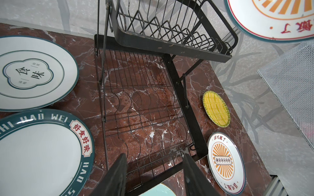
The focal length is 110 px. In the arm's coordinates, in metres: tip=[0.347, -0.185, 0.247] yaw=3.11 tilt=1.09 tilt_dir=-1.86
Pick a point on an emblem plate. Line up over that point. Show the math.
Emblem plate: pixel (32, 73)
Going straight down, the gripper lands at: (114, 167)
Gap right in the image ≈ -0.236 m
Gap up in the image ≈ 0.188 m
Image right, in the arm's axes = (cos(yaw), sin(yaw)) = (cos(3.11), sin(3.11)) = (-1.000, 0.032)
Image up, in the arm's axes = (-sin(yaw), cos(yaw)) = (-0.032, -1.000)
Move = gap right × image right + gap up × image up = -0.236 × (-1.000, 0.032) + 0.188 × (-0.032, -1.000) = (0.230, -0.196) m
Goal = tip + move = (0.347, -0.185) + (0.230, -0.196) = (0.577, -0.381) m
Length of the move = √(0.230² + (-0.196)²) = 0.302 m
Lined up before moving (within 0.02 m)? 0.302 ≥ 0.02, so no
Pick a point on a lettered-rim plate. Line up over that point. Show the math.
Lettered-rim plate: pixel (39, 152)
Going straight down, the gripper lands at: (114, 167)
Gap right in the image ≈ -0.152 m
Gap up in the image ≈ 0.022 m
Image right, in the arm's axes = (cos(yaw), sin(yaw)) = (cos(3.11), sin(3.11)) = (-1.000, 0.032)
Image up, in the arm's axes = (-sin(yaw), cos(yaw)) = (-0.032, -1.000)
Move = gap right × image right + gap up × image up = -0.152 × (-1.000, 0.032) + 0.022 × (-0.032, -1.000) = (0.151, -0.027) m
Goal = tip + move = (0.347, -0.185) + (0.151, -0.027) = (0.498, -0.212) m
Length of the move = √(0.151² + (-0.027)²) = 0.153 m
Lined up before moving (within 0.02 m)? 0.153 ≥ 0.02, so no
